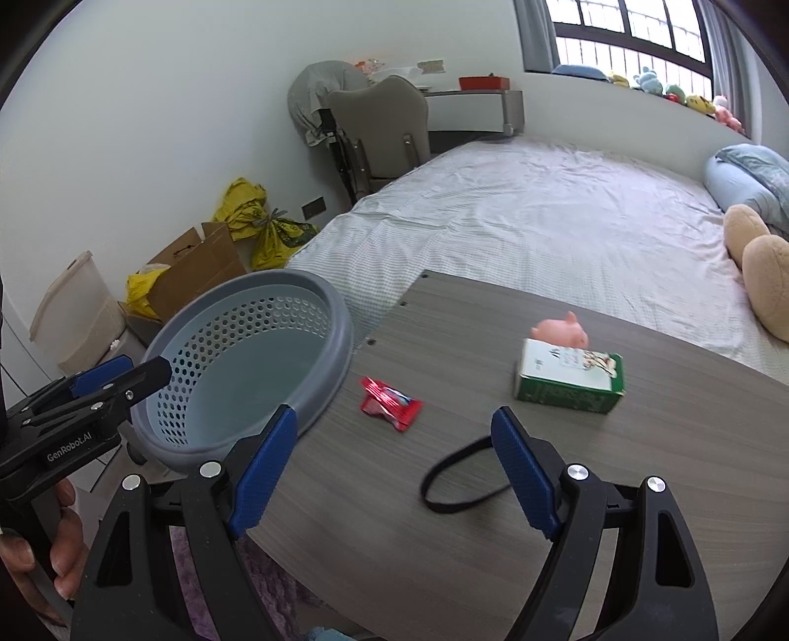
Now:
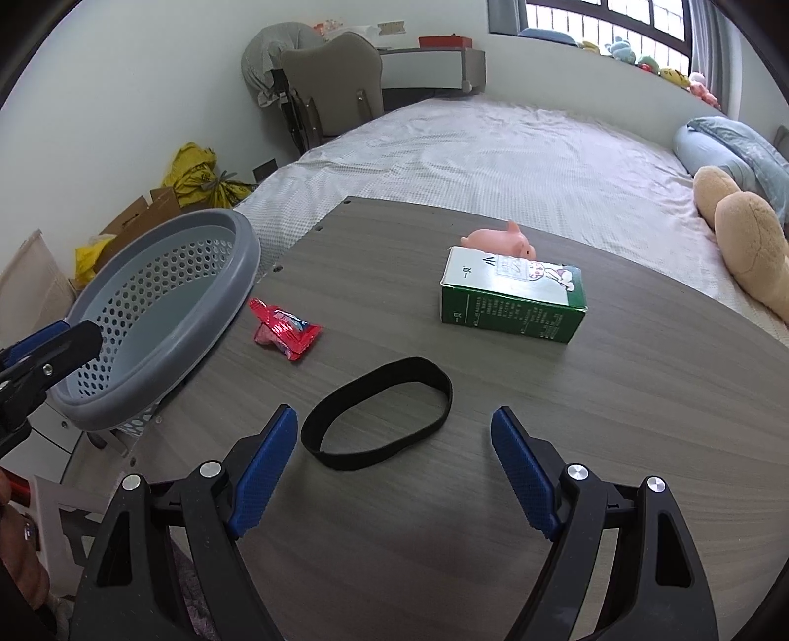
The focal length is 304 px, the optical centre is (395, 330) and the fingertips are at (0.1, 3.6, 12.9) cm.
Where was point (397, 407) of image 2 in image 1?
[488, 468]
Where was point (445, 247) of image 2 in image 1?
[517, 332]
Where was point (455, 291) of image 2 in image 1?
[530, 381]
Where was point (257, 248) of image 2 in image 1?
[349, 319]
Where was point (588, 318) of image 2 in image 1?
[625, 392]
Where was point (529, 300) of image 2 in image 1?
[583, 387]
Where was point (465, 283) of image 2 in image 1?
[538, 374]
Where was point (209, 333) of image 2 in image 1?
[321, 400]
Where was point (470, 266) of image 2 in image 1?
[541, 359]
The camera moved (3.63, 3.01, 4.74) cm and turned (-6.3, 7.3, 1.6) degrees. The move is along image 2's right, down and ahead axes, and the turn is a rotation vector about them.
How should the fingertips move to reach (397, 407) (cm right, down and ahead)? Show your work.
Same point in image 1: (488, 468)
Lens distortion: too large to triangulate
Depth by eye ≈ 14.4 cm
Right of the camera = (x - centre x) · depth / focal length = (397 - 395) · 14.4 / 304 = 0.1 cm
Down from the camera = (y - centre y) · depth / focal length = (407 - 330) · 14.4 / 304 = 3.6 cm
From the fingertips = (right, down, depth) - fingertips = (0.1, 3.6, 14.4) - (0.1, 3.6, 12.9) = (0.0, 0.0, 1.5) cm
Between the fingers? maybe
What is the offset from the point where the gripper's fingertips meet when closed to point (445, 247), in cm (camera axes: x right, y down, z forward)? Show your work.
Same point in image 1: (517, 332)
Lens distortion: small
Corrected for the turn = (517, 332) rotated by (6.3, -7.3, -1.6) degrees = (474, 296)
Disparity in y = 296 - 247 = 49 px
Pixels from centre = 296 - 330 = -34 px
Depth = (focal length · move down - pixels from centre · move ahead) / disparity = (304 · 3.01 - (-34) · 4.74) / 49 = (915.04 - (-161.16)) / 49 = 1076.2 / 49 = 22.0 cm
Right of the camera ≈ 3.8 cm
Down from the camera ≈ -6.2 cm
From the fingertips = (right, down, depth) - fingertips = (3.8, -6.2, 22.0) - (0.1, 3.6, 12.9) = (3.7, -9.8, 9.1) cm
Between the fingers? no
